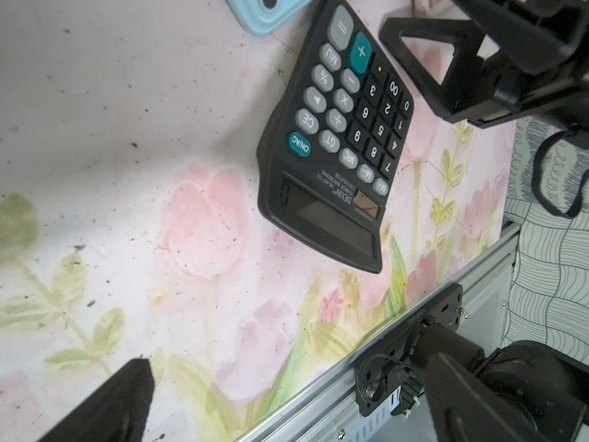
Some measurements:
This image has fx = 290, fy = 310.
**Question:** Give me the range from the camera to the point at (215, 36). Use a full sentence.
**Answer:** The point at (215, 36) has a depth from the camera of 15.1 cm.

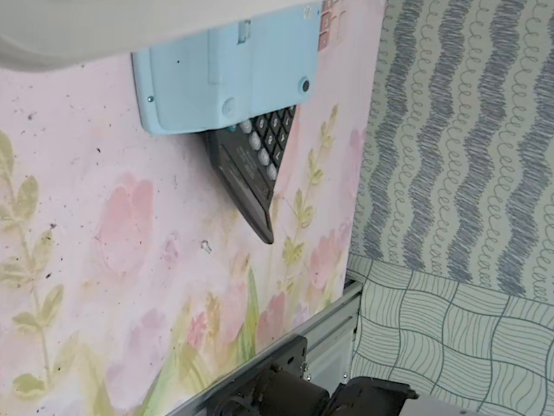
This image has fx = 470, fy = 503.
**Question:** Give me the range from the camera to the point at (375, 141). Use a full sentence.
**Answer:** The point at (375, 141) has a depth from the camera of 78.4 cm.

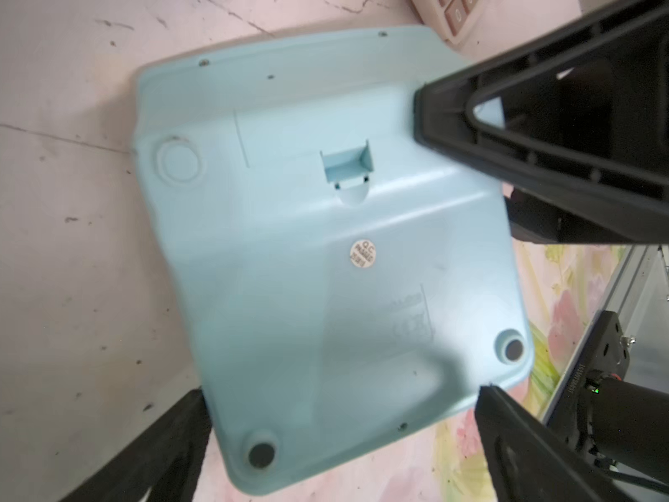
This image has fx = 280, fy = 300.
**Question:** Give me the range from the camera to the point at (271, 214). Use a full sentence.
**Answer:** The point at (271, 214) has a depth from the camera of 8.0 cm.

